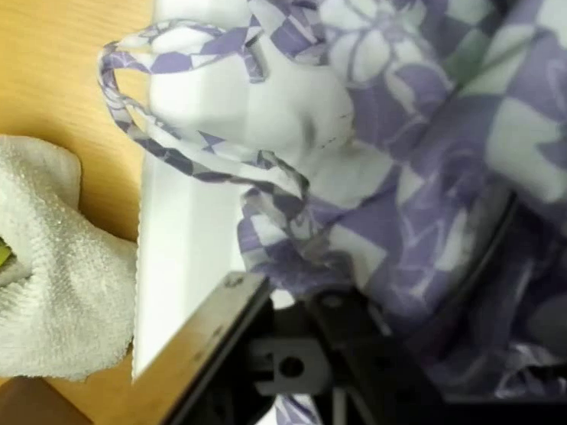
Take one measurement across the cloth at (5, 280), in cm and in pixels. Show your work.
Actual size ≈ 15.8 cm
Endpoints: (0, 376), (15, 136)
Size in pixels = √((15 − 0)² + (376 − 136)²) = 240 px
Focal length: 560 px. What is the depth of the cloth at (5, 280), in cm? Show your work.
Depth = focal length × actual size ÷ size in pixels = 560 × 15.8 ÷ 240 = 36.9 cm
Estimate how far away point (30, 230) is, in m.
0.353
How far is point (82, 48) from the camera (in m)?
0.379
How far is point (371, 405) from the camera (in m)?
0.086
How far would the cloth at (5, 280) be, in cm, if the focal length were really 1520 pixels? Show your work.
Depth = focal length × actual size ÷ size in pixels = 1520 × 15.8 ÷ 240 = 100.1 cm
